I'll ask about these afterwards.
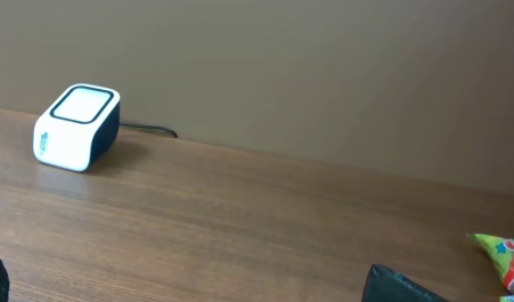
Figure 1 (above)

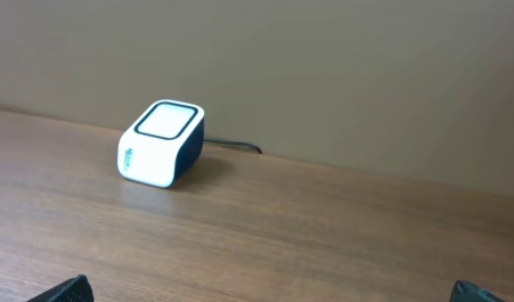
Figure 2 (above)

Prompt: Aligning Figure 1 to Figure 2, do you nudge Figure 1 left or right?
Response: Right.

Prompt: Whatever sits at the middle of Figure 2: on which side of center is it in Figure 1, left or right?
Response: Left.

